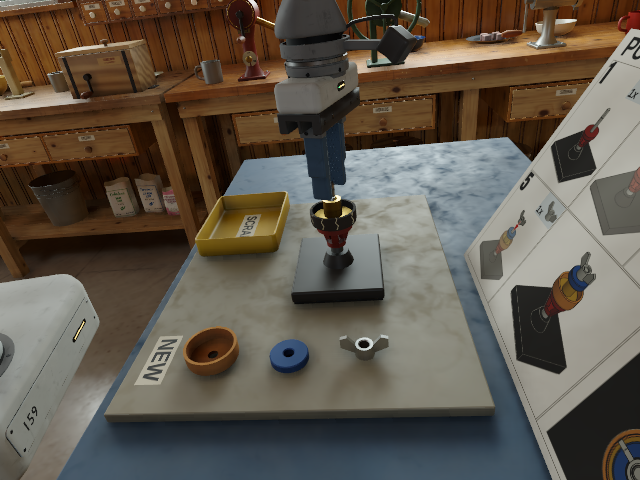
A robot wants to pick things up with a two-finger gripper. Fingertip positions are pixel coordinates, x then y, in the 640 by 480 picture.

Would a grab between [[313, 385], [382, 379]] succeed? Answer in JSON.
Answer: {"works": false, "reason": "misses"}

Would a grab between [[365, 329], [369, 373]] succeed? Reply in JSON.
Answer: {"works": true}

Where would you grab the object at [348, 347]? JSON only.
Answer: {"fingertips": [[363, 336], [365, 364]]}

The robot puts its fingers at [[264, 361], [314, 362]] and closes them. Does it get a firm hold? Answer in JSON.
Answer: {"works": true}

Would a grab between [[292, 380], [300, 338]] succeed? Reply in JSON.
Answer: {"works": true}

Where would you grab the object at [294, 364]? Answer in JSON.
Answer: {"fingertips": [[260, 365], [318, 351]]}

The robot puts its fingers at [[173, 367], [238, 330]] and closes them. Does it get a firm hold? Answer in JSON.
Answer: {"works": true}

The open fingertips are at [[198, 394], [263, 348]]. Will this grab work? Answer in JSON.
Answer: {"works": false, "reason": "slips"}

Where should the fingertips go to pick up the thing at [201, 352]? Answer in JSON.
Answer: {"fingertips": [[176, 368], [248, 341]]}

